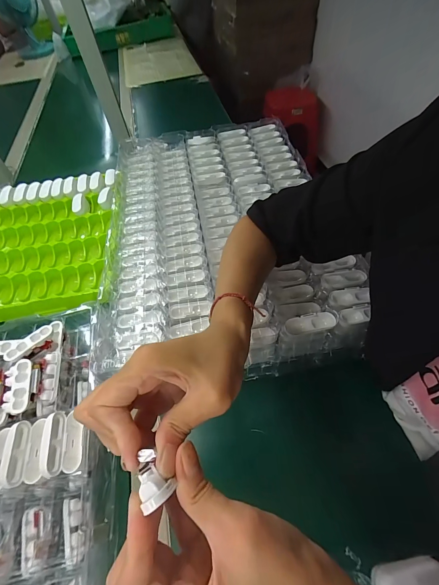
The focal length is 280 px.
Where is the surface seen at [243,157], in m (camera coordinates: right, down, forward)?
(0.053, -0.300, 0.625)

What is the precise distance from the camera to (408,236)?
0.217 metres

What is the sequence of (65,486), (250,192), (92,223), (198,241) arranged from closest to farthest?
(65,486) < (198,241) < (250,192) < (92,223)

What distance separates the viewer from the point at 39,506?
322 mm

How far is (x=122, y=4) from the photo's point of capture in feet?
4.719

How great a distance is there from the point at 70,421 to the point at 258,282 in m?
0.282

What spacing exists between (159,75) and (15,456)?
1550 millimetres

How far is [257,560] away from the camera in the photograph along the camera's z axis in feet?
0.461

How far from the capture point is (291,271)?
0.447 m

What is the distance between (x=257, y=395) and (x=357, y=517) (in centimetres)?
16.5

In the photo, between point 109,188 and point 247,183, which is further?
point 109,188

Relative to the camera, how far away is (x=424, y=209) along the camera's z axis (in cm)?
20.2

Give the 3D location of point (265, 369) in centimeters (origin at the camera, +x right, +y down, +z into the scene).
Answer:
(6.3, 10.6, 38.7)

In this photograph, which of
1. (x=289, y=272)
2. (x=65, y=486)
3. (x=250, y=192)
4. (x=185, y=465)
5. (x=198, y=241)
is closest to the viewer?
(x=185, y=465)

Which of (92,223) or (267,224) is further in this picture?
(92,223)

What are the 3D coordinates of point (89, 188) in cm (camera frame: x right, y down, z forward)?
(-31.0, -24.8, 67.1)

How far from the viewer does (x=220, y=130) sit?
667 millimetres

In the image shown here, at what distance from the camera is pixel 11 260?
1.915ft

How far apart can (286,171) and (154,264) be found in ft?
1.120

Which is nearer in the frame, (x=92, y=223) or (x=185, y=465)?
(x=185, y=465)

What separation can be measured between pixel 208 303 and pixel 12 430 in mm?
280

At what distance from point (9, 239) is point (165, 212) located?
36.8 centimetres

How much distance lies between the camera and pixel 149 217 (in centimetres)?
55.3
